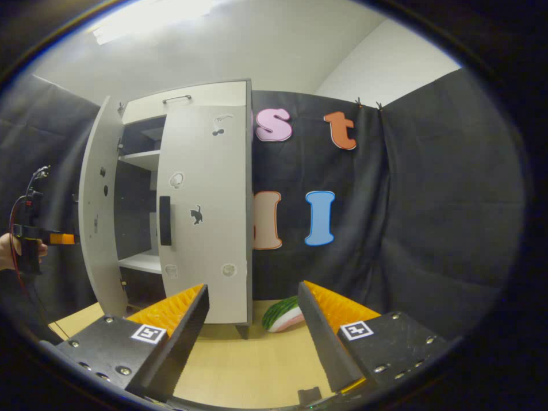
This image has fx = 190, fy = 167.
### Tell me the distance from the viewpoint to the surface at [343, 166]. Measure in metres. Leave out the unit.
0.923

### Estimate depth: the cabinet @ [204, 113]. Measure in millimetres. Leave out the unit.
488

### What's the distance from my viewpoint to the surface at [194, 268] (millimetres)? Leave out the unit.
462

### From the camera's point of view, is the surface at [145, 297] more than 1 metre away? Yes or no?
no

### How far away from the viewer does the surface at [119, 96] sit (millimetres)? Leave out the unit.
1361

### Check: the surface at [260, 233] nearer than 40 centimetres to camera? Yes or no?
no

